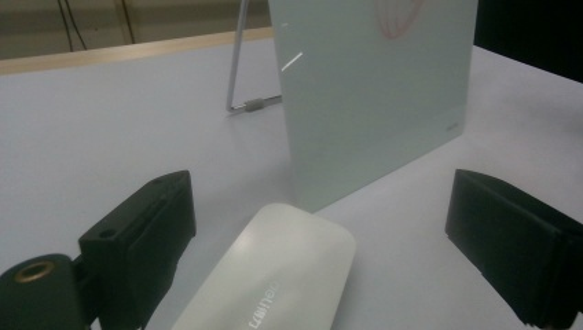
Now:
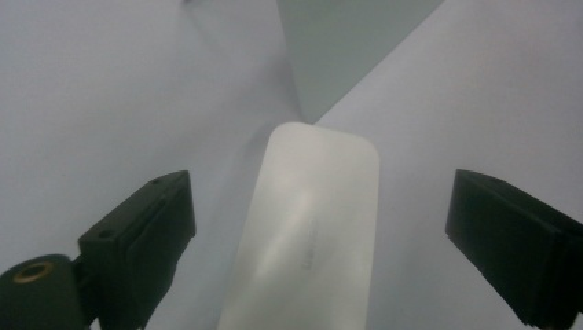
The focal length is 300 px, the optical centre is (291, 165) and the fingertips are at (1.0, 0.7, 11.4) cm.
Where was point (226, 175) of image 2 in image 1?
[213, 241]
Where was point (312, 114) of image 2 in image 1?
[305, 206]
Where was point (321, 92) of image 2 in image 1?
[316, 188]
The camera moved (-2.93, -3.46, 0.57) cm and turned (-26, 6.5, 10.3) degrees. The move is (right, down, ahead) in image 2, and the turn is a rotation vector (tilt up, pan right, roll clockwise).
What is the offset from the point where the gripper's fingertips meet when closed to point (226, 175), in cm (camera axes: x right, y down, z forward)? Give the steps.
Same point in image 1: (213, 241)
Lens distortion: small
With the camera's turn undone = (213, 241) rotated by (26, -6.5, -10.3) degrees = (180, 119)
Parallax in y = 119 - 175 = -56 px
Pixels from centre = 119 - 165 = -46 px
Depth = (focal length * move down - pixels from centre * move ahead) / parallax = (300 * (-3.46) - (-46) * 0.57) / (-56) = (-1038 - (-26.22)) / (-56) = -1011.78 / (-56) = 18.1 cm
Right of the camera = (x - centre x) * depth / focal length = (226 - 291) * 18.1 / 300 = -3.9 cm
Down from the camera = (y - centre y) * depth / focal length = (175 - 165) * 18.1 / 300 = 0.6 cm
Offset = (right, down, depth) - fingertips = (-3.9, 0.6, 18.1) - (1.0, 0.7, 11.4) = (-4.9, -0.1, 6.7) cm
If I closed now, would that point be between the fingertips? no
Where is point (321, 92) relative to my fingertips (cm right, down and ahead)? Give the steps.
Same point in image 1: (316, 188)
Lens distortion: small
With the camera's turn undone = (316, 188) rotated by (26, -6.5, -10.3) degrees = (273, 45)
Parallax in x = 273 - 321 = -48 px
Pixels from centre = 273 - 291 = -18 px
Depth = (focal length * move right - pixels from centre * move ahead) / parallax = (300 * (-2.93) - (-18) * 0.57) / (-48) = (-879 - (-10.26)) / (-48) = -868.74 / (-48) = 18.1 cm
Right of the camera = (x - centre x) * depth / focal length = (321 - 291) * 18.1 / 300 = 1.8 cm
Down from the camera = (y - centre y) * depth / focal length = (92 - 165) * 18.1 / 300 = -4.4 cm
Offset = (right, down, depth) - fingertips = (1.8, -4.4, 18.1) - (1.0, 0.7, 11.4) = (0.8, -5.1, 6.7) cm
If I closed now, would that point be between the fingertips? no
